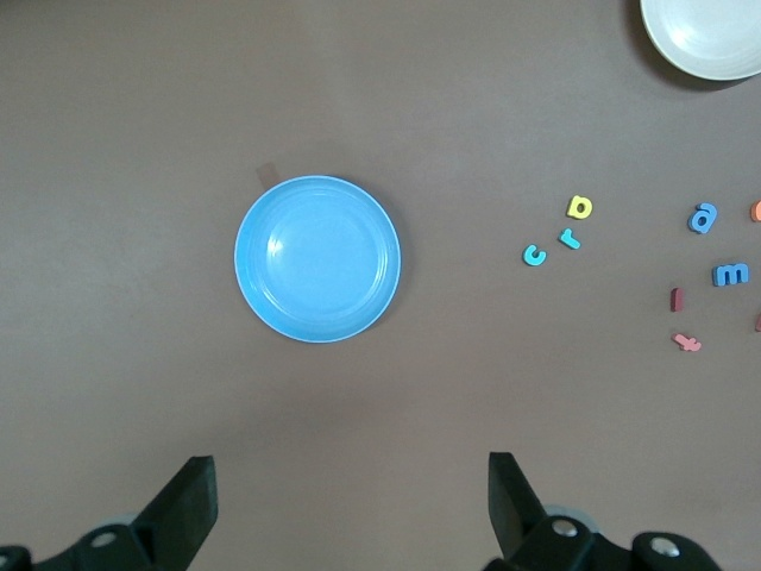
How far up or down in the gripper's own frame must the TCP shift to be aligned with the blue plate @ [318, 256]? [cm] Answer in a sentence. In the tool frame, the vertical correction needed to align with the blue plate @ [318, 256] is 6.9 centimeters up.
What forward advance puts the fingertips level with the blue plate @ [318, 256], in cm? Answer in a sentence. The fingertips would come level with the blue plate @ [318, 256] after a forward move of 40.6 centimeters.
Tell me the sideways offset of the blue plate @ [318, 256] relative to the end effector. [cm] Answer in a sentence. The left/right displacement of the blue plate @ [318, 256] relative to the tool tip is 7.1 centimeters to the left.
